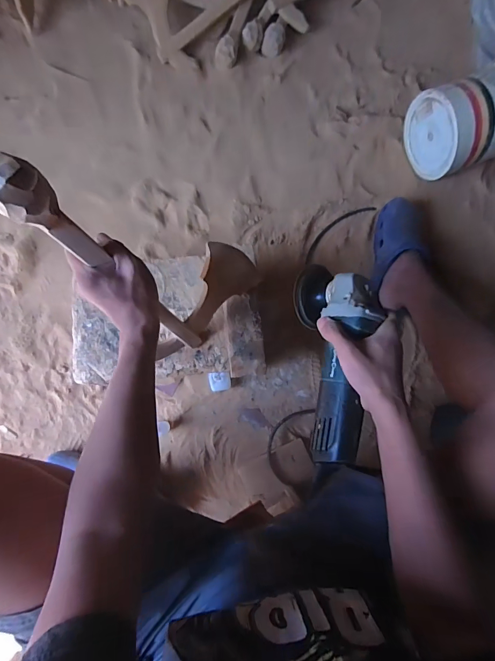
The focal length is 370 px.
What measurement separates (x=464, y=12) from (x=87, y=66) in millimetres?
905

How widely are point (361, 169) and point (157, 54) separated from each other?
544mm

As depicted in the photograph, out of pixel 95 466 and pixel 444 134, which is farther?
pixel 444 134

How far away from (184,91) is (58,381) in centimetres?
72.5

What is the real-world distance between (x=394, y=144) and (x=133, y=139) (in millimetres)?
617

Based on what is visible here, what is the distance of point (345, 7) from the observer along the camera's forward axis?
38.56 inches

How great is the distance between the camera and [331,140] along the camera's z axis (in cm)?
91.6

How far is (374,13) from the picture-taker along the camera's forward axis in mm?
980

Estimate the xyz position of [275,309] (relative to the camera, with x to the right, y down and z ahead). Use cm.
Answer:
(6.2, -4.4, 83.2)

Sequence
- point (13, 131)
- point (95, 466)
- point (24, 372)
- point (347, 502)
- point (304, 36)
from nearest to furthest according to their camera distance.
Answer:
point (95, 466), point (347, 502), point (24, 372), point (13, 131), point (304, 36)

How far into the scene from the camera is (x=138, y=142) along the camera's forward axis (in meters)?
0.871

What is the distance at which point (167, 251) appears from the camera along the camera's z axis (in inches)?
33.03

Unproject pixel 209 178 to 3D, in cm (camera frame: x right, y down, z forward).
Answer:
(-9.0, -34.7, 87.2)

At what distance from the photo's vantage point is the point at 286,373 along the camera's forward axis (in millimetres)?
817

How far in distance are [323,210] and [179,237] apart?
340 mm

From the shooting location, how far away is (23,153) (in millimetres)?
820

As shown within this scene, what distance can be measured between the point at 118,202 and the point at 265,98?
425mm

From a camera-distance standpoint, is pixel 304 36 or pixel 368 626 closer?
pixel 368 626

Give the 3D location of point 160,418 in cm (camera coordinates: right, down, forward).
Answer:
(-18.2, 18.6, 75.6)

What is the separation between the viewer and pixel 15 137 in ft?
2.724

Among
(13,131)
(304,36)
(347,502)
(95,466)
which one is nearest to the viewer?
(95,466)

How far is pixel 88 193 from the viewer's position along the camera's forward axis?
82.2 cm
